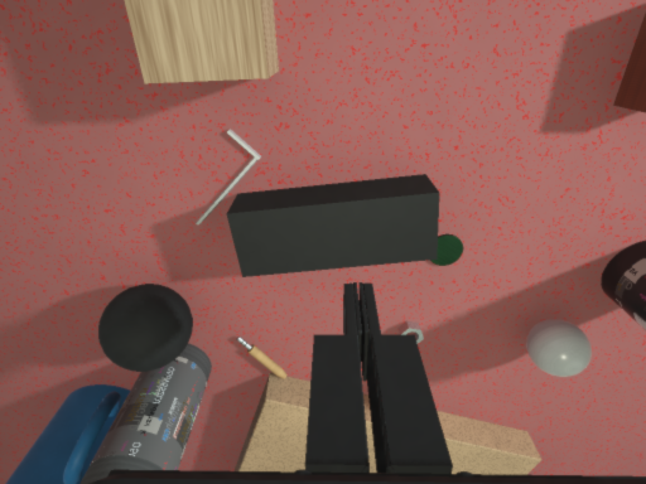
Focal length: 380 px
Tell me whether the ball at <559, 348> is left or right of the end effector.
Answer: right
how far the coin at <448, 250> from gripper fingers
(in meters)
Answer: 0.114
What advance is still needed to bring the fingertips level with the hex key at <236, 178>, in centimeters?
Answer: 8.4
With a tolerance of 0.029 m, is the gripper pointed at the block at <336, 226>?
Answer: Yes.
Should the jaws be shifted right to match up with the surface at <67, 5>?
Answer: No.
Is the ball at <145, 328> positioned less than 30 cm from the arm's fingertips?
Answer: Yes.
